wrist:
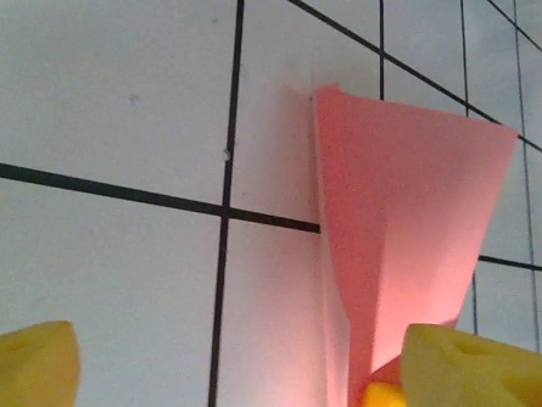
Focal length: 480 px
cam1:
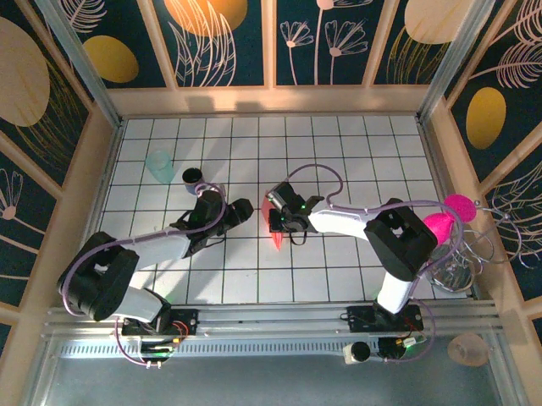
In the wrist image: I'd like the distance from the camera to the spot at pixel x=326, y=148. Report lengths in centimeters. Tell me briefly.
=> 21.8 centimetres from the camera.
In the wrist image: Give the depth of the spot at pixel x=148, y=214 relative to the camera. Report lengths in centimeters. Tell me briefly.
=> Its depth is about 15.3 centimetres.
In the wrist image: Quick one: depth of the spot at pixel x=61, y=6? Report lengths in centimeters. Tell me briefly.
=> About 13.6 centimetres.
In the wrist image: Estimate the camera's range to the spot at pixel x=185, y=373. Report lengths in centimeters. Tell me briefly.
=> Somewhere near 15.9 centimetres.
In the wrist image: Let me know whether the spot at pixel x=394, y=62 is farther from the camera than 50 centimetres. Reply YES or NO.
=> NO
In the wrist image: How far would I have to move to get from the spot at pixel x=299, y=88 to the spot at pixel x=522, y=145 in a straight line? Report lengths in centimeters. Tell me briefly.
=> I'd say 26.3 centimetres.
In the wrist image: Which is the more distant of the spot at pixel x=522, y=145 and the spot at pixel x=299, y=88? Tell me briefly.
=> The more distant is the spot at pixel x=522, y=145.
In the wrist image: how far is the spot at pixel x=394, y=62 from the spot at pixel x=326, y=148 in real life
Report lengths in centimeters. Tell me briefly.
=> roughly 8.7 centimetres
